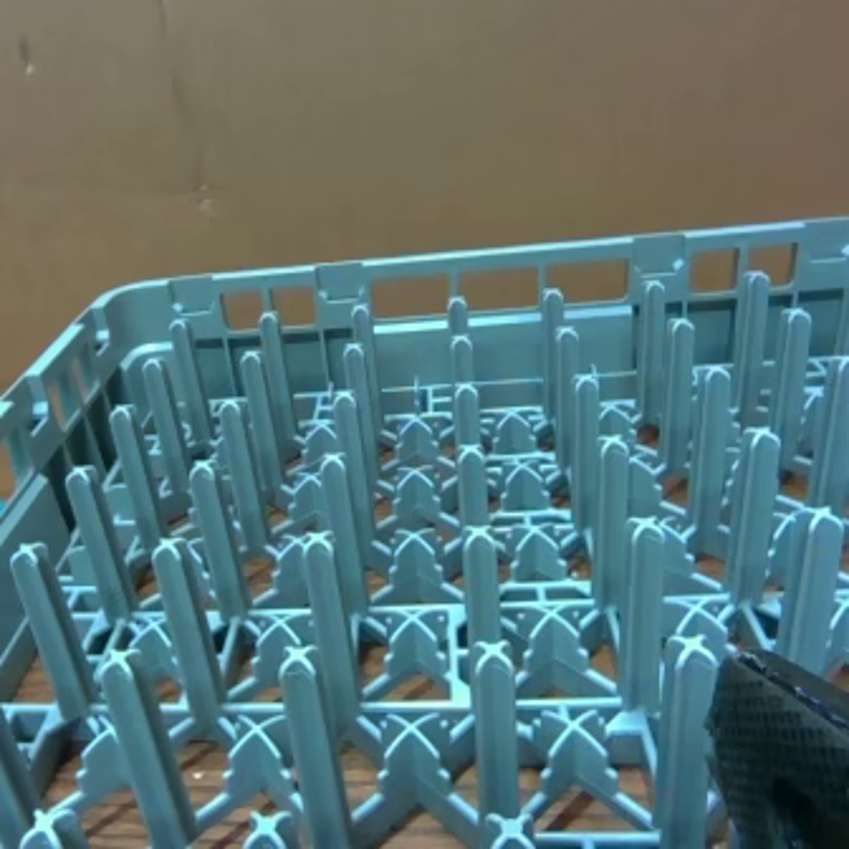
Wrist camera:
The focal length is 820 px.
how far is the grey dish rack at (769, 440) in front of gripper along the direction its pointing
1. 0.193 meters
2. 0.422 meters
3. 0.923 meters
1. 0.193 meters
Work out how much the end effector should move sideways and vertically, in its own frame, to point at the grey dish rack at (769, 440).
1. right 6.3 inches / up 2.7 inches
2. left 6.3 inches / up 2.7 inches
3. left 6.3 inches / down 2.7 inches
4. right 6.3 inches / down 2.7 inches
4. right 6.3 inches / down 2.7 inches
